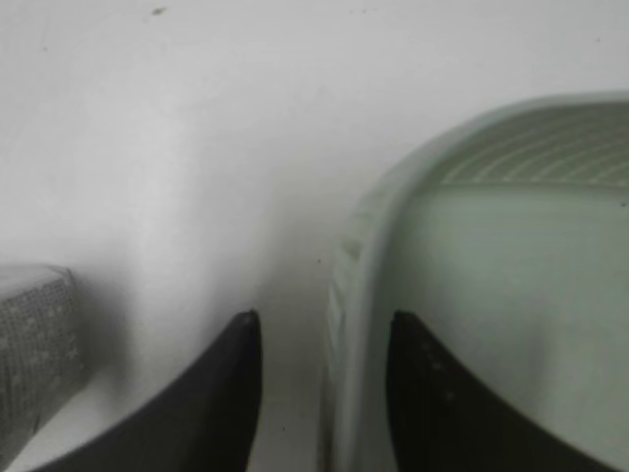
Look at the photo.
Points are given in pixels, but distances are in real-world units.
The vector from the spot at (93, 47) to the spot at (404, 203) has a length of 11.1 cm.
Comparing how far the spot at (602, 89) and the spot at (137, 424) are from the camera, the farther is the spot at (602, 89).
The spot at (48, 439) sits 15.5 cm from the camera.
The distance between the lens and the spot at (198, 44) is 15.7 cm.
Measured in 3D, the distance from the spot at (43, 100) to the spot at (137, 424) is 12.0 cm.
Going straight from the spot at (48, 439) to the spot at (602, 89) covers 22.2 cm.
